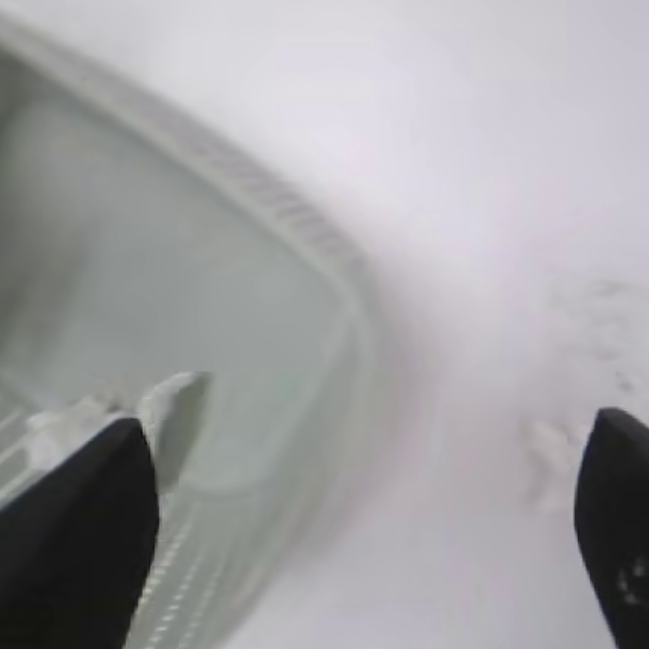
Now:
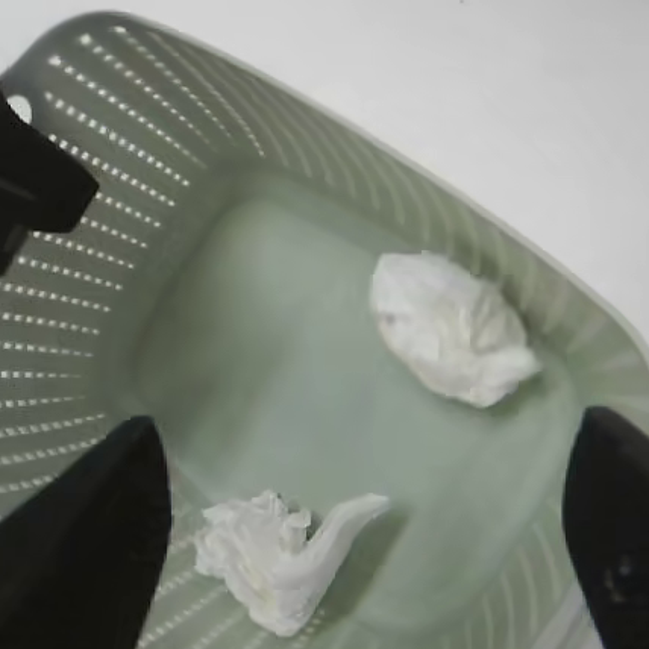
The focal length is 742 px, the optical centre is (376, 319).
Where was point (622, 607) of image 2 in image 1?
on the gripper
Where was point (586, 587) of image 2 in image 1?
on the gripper
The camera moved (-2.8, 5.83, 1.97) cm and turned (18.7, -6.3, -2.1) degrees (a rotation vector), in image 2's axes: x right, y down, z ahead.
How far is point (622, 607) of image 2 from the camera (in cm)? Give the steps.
Same point in image 1: it moves with the camera, so can't triangulate
Depth: about 10.0 cm
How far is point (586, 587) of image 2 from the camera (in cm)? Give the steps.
Same point in image 1: it moves with the camera, so can't triangulate
Depth: about 11.4 cm
